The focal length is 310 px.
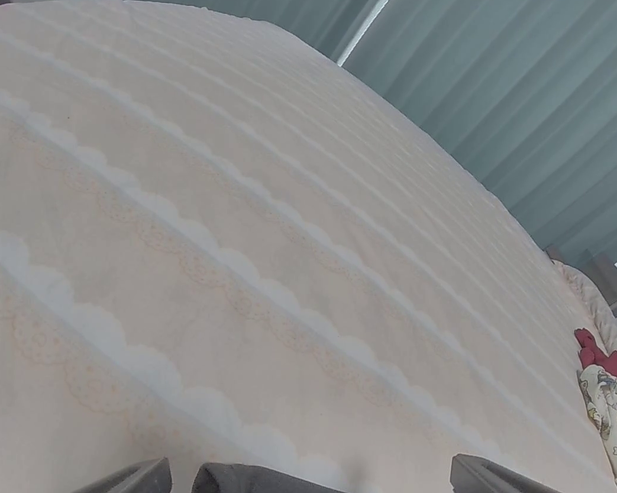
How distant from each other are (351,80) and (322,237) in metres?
0.921

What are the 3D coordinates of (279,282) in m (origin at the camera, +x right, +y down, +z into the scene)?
(-0.017, 0.021, 0.180)

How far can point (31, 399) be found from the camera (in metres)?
0.075

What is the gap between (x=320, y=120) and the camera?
0.443m

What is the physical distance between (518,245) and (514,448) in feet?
2.471

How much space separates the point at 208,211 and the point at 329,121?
1.094 feet

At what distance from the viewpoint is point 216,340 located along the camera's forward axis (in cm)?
13.2

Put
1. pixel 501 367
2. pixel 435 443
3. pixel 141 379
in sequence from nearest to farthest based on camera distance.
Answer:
1. pixel 141 379
2. pixel 435 443
3. pixel 501 367

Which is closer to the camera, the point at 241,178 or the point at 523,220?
the point at 241,178

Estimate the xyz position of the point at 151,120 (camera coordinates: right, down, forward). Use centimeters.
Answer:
(-12.2, -10.3, 22.6)

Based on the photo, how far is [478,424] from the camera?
19.0 cm

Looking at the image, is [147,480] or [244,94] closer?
[147,480]

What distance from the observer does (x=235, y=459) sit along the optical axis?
99 mm

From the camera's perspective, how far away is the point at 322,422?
5.13 inches

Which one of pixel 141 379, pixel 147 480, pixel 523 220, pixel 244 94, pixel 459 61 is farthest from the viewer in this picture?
pixel 523 220

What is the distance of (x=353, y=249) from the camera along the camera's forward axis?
24.9 cm

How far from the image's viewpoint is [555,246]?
1.449m

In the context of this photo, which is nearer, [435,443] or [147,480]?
[147,480]

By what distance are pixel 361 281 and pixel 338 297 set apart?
34 millimetres

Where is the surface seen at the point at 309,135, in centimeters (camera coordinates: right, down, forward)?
(0.1, -13.4, 37.1)

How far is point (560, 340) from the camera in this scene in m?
0.488

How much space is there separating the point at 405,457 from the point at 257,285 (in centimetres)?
12.8

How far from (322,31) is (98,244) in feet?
4.803
